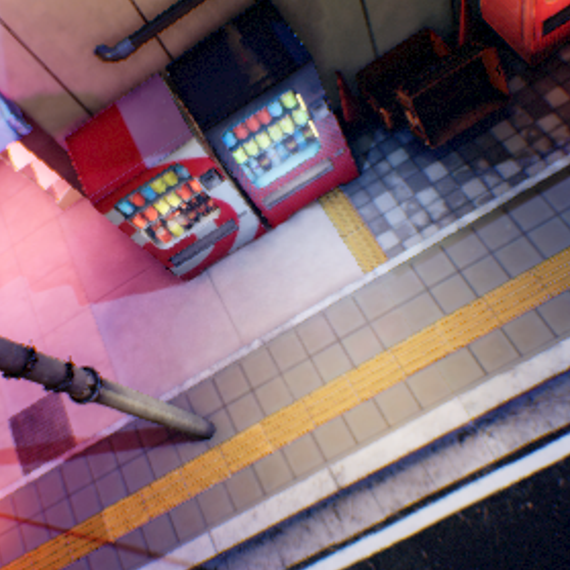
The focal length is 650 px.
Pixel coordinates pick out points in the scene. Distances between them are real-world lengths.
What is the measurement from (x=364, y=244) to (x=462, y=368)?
164cm

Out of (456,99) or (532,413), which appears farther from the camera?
(456,99)

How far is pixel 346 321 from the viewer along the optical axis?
687 centimetres

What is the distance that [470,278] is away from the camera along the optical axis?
6.67 metres

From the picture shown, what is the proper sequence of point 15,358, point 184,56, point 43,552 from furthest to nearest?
point 43,552
point 184,56
point 15,358

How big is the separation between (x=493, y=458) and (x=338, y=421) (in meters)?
1.42

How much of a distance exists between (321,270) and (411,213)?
1.11 m

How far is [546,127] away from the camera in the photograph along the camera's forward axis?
276 inches

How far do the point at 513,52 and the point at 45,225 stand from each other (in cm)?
598

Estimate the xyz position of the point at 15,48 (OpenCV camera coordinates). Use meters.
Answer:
(-2.22, -1.94, 5.11)

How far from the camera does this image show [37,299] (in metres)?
8.10

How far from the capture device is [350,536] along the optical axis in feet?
20.9

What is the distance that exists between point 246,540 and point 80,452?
7.01 ft

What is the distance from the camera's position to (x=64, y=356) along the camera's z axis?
770 cm

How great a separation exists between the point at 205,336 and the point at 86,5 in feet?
11.9

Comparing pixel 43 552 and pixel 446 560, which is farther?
pixel 43 552

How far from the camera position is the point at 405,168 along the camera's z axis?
729 centimetres

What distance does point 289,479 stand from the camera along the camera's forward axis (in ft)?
21.3

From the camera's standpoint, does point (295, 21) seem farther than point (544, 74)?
No

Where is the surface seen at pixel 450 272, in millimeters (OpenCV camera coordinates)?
(1594, -118, 6744)

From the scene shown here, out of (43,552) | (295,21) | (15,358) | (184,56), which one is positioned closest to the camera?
(15,358)

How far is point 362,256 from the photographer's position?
7074mm

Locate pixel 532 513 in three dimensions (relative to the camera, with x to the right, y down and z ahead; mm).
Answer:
(2115, 2006, 6036)
